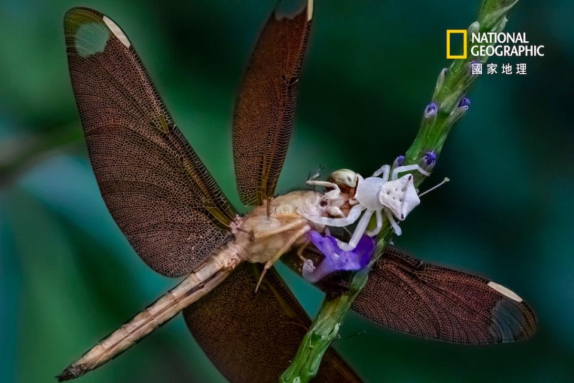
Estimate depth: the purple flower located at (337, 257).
About 8.9cm.

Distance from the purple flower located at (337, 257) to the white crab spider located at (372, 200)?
About 0.7cm.

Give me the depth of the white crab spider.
About 8.8cm.

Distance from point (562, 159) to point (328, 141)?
About 3.6cm.

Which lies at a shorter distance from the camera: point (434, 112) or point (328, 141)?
Point (434, 112).

